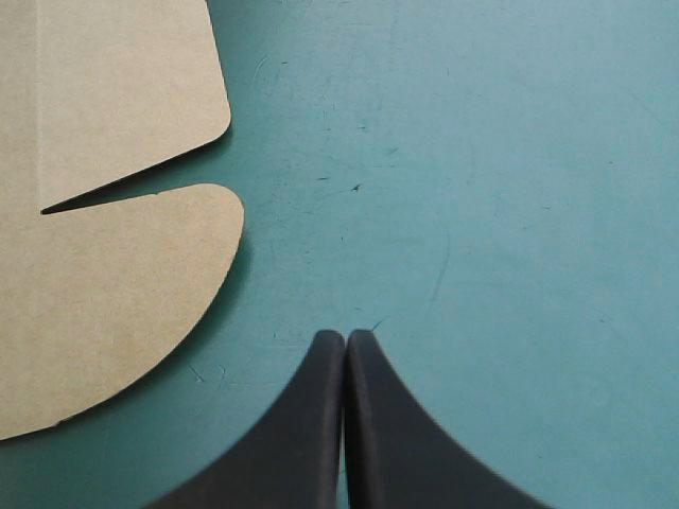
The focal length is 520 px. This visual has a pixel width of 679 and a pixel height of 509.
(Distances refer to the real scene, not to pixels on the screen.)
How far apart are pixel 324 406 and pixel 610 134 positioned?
0.942 ft

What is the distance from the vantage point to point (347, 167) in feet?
0.942

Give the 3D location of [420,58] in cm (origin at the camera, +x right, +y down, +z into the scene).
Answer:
(5.2, -10.7, 33.0)

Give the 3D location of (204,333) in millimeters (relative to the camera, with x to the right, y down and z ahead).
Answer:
(-61, 47, 238)

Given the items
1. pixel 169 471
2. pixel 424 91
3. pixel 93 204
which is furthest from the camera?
pixel 424 91

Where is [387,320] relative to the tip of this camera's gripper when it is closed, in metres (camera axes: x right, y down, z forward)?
(0.022, 0.011, 0.124)

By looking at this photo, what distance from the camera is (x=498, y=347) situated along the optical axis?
24.3 cm

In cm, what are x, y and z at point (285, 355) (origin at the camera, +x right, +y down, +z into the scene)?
(-2.3, 5.7, 23.5)

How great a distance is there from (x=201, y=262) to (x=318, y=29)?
0.177 m

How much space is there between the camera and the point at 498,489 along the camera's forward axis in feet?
0.208

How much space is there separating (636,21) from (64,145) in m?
0.366

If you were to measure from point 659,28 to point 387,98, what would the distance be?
19.9cm

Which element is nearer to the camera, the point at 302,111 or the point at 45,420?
the point at 45,420

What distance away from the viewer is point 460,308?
0.823ft

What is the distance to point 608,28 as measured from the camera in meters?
0.352

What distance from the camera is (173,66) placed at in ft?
1.021

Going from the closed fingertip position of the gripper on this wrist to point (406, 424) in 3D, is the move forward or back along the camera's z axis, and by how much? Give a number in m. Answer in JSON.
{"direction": "back", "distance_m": 0.042}

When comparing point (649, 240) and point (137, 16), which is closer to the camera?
point (649, 240)

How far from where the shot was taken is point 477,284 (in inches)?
10.13

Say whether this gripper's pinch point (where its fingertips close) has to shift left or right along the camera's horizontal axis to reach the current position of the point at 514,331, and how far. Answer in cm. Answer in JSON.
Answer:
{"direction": "right", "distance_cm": 8.1}

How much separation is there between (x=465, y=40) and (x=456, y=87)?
4.1 cm

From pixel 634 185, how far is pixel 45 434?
311mm

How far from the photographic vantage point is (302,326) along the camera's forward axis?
242 millimetres

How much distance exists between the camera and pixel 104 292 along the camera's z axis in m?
0.240

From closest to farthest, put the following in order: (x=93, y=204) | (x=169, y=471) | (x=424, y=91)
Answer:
(x=169, y=471) < (x=93, y=204) < (x=424, y=91)

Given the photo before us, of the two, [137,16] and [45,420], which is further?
[137,16]

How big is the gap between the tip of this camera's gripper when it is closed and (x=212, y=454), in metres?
0.121
